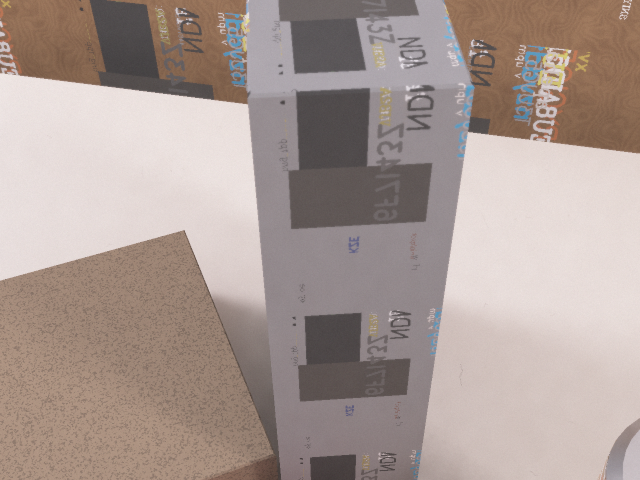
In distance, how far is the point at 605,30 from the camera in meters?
0.541

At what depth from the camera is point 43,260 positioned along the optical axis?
0.492 m

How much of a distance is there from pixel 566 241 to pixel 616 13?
157mm

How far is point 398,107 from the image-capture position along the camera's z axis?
0.680 ft

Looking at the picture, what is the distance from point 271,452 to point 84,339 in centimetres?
10.9

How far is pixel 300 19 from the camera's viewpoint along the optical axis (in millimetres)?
227

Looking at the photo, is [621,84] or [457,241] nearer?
[457,241]

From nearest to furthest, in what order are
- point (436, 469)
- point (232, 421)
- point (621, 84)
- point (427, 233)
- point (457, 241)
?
point (427, 233), point (232, 421), point (436, 469), point (457, 241), point (621, 84)

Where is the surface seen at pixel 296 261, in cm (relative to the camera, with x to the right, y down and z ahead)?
(-0.7, 0.6, 24.4)

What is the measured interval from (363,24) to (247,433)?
0.636 feet

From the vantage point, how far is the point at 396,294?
10.16 inches

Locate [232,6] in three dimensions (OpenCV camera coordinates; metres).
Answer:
(-0.063, -0.169, 0.591)

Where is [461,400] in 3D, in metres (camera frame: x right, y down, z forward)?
(0.072, 0.082, 0.418)

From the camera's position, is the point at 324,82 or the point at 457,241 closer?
the point at 324,82

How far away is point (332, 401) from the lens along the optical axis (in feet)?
0.976

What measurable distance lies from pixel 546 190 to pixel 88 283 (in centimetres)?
29.4

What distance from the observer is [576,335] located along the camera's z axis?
447 mm

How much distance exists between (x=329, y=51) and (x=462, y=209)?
1.043 ft

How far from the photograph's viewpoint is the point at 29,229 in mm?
511

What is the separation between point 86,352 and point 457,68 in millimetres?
244

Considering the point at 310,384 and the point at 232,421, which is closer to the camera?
the point at 310,384

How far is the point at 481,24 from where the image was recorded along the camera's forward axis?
55.8cm

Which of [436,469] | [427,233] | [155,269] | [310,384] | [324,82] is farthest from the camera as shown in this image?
[155,269]
